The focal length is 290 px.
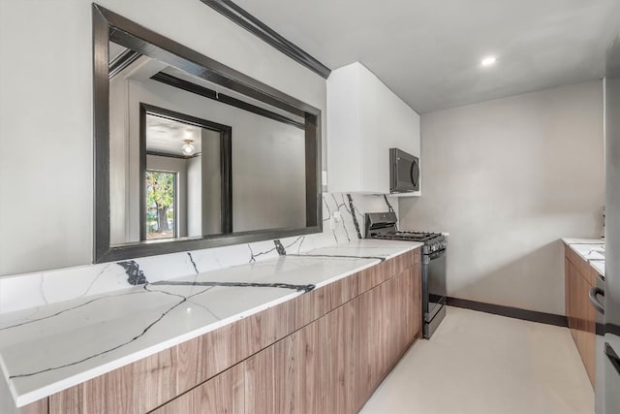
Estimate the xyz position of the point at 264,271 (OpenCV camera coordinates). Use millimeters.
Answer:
(-231, 333, 1499)

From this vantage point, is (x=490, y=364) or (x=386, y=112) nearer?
(x=490, y=364)

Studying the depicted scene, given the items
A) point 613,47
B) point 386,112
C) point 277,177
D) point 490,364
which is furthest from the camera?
point 277,177

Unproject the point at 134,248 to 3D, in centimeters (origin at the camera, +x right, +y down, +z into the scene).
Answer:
(-75, 18, 125)

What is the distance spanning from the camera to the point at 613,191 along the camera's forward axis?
2.99ft

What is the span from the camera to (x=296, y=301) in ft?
3.84

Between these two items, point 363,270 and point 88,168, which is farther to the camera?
point 363,270

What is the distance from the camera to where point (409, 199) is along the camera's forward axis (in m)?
3.79

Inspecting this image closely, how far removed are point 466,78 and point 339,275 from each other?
2.30m

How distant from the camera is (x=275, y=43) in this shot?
1.92m

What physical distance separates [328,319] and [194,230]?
3478 mm

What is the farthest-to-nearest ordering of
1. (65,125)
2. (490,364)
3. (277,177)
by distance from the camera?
(277,177) > (490,364) > (65,125)

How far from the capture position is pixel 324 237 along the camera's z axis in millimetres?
2391

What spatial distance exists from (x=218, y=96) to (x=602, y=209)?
376 cm

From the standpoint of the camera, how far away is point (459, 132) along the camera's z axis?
11.1 feet

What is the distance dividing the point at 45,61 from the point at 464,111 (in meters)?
3.62

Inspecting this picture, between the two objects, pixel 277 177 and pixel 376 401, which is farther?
pixel 277 177

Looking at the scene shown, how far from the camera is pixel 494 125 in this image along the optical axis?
125 inches

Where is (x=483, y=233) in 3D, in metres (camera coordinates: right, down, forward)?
(1.93, 0.29, 3.25)

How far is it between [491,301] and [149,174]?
4.93 meters

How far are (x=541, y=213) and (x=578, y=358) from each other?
1.32m

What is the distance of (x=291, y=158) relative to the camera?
370 cm

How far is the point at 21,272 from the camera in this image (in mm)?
984
